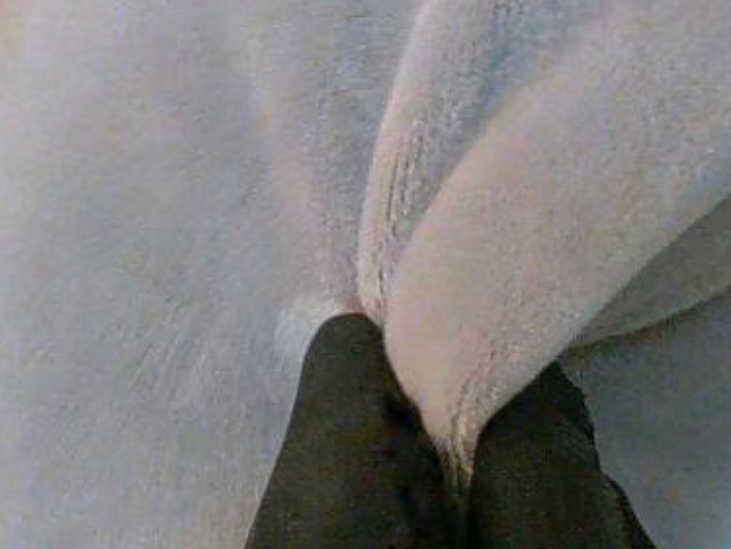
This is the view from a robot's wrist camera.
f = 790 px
- Which has the larger depth value, the surface at (483, 270) or the surface at (249, 307)?
(A) the surface at (483, 270)
(B) the surface at (249, 307)
- (B) the surface at (249, 307)
- the camera and the surface at (552, 356) less than 0.032 m apart?
(A) Yes
(B) No
- (B) No
- Give the depth of the surface at (432, 360) relative to the camera.
(A) 0.015 m
(B) 0.032 m
(C) 0.069 m
- (C) 0.069 m
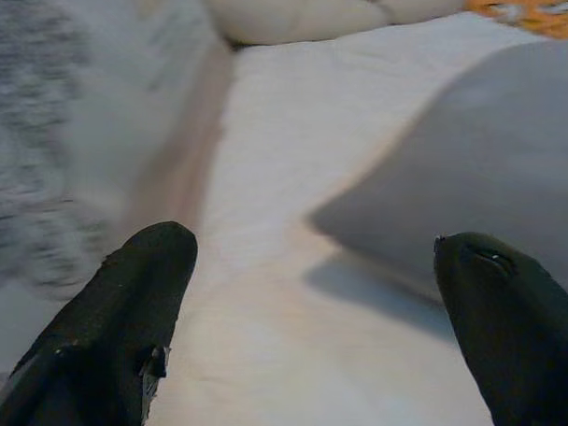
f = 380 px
- Which has the larger depth value, the surface at (38, 45) or the surface at (275, 139)?
(A) the surface at (38, 45)
(B) the surface at (275, 139)
- (B) the surface at (275, 139)
- the camera and the surface at (532, 318) less than 0.1 m apart?
(A) No
(B) Yes
- (B) Yes
- Give the depth of the surface at (256, 288) relative to the camera.
(A) 0.363 m
(B) 0.710 m
(C) 0.186 m
- (A) 0.363 m
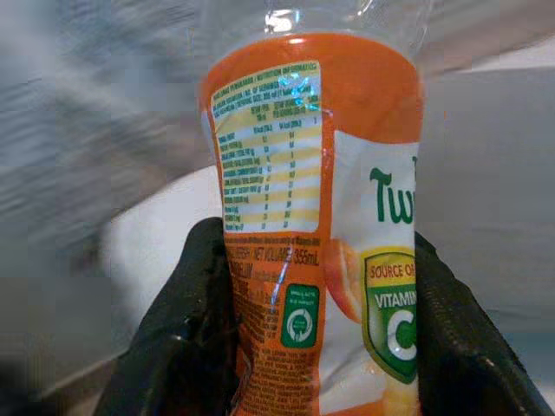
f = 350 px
- Which has the larger depth value, the surface at (160, 298) or the surface at (489, 187)?
(A) the surface at (160, 298)
(B) the surface at (489, 187)
- (B) the surface at (489, 187)
- the camera and the surface at (40, 382) less than 2 m apart?
(A) Yes
(B) No
- (A) Yes
- Give the depth of the surface at (209, 100) relative to the camera.
(A) 0.034 m
(B) 0.074 m
- (B) 0.074 m
